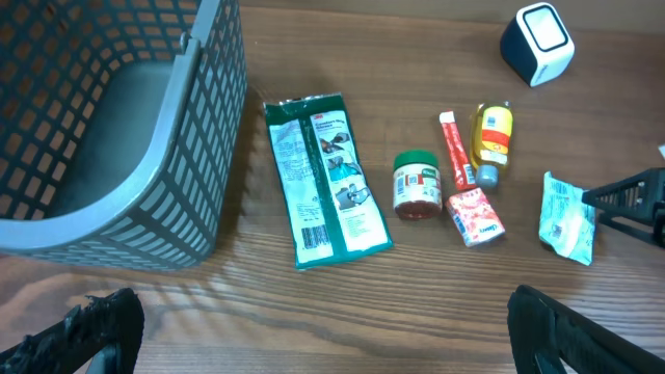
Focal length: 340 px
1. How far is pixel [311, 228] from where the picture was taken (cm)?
I'd say 47.9 centimetres.
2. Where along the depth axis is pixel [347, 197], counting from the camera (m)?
It's about 0.499 metres away.
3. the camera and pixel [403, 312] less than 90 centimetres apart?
yes
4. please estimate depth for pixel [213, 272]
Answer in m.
Depth: 0.464 metres.
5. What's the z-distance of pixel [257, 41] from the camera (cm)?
Somewhere near 66.9 centimetres.
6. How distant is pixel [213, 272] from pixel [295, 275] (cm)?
I'd say 11.4 centimetres.
